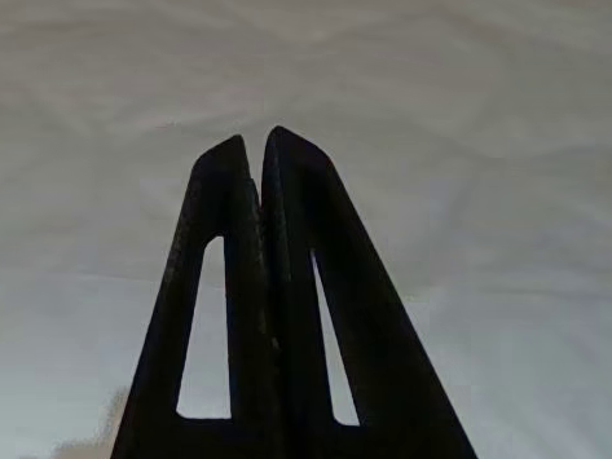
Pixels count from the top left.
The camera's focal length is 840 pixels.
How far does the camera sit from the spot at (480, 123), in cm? 68.2 cm
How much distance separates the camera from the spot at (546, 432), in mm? 500 mm
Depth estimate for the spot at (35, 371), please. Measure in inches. 19.3 in
